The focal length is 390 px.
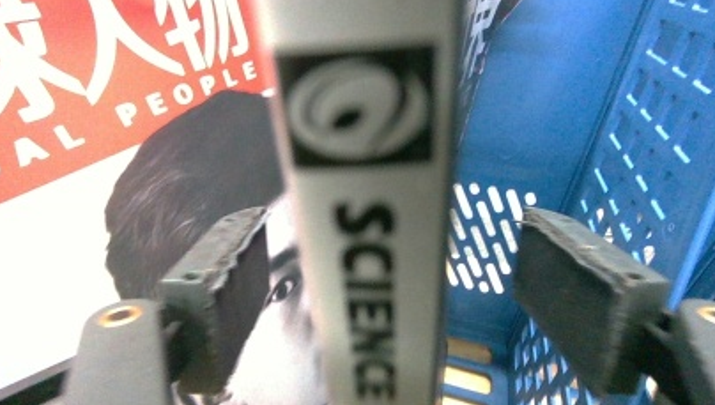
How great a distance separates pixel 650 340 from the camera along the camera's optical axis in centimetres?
6.3

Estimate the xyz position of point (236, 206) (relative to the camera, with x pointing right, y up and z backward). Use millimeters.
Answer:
(-45, -1, -143)

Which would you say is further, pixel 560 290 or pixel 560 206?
pixel 560 206

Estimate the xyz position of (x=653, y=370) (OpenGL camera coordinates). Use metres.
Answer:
(0.049, -0.028, -0.062)

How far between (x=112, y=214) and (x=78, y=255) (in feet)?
0.04

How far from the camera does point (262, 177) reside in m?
0.15

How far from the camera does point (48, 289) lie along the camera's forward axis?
95 mm

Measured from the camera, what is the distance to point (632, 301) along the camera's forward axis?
63 mm

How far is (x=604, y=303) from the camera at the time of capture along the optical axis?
0.07 metres

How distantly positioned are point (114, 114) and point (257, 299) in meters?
0.07

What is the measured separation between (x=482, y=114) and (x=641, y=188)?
87 mm

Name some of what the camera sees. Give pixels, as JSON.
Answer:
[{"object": "magazine", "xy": [367, 214]}]

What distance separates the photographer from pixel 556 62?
0.18 metres

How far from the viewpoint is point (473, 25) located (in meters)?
0.16

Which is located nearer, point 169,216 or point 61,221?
point 61,221

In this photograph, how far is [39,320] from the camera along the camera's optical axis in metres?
0.09

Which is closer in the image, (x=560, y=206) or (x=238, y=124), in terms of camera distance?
(x=238, y=124)
